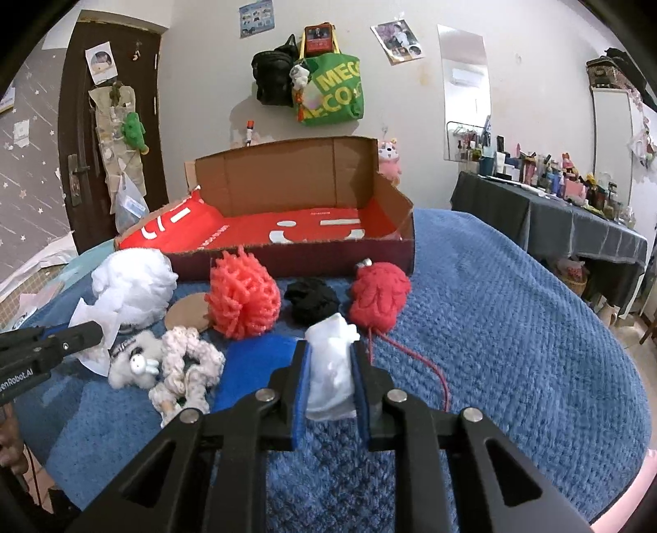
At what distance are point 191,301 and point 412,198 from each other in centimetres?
133.3

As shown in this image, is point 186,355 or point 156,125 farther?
point 156,125

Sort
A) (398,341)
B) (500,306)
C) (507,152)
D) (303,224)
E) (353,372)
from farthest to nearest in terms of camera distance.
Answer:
(507,152)
(303,224)
(500,306)
(398,341)
(353,372)

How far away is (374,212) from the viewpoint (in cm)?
38.5

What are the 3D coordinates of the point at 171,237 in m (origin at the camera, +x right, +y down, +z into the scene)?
(-0.250, -0.075, 0.336)

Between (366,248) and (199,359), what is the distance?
163mm

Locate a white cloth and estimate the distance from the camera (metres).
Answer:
(330, 369), 0.104 metres

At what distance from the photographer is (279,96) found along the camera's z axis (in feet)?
3.116

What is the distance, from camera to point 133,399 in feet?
0.395

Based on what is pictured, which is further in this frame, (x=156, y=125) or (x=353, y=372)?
(x=156, y=125)

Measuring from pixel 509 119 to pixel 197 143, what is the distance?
6.151 feet

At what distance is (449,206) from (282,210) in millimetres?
1178

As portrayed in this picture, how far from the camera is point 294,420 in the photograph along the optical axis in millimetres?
66

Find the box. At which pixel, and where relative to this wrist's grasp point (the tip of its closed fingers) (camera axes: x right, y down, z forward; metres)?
(287,176), offset (-0.078, -0.237, 0.303)

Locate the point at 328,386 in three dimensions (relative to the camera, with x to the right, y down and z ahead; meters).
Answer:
(0.000, 0.042, 0.099)

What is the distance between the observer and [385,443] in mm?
60

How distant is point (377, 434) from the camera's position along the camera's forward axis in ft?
0.200

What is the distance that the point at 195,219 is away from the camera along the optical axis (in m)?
0.402

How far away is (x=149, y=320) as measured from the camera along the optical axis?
185mm
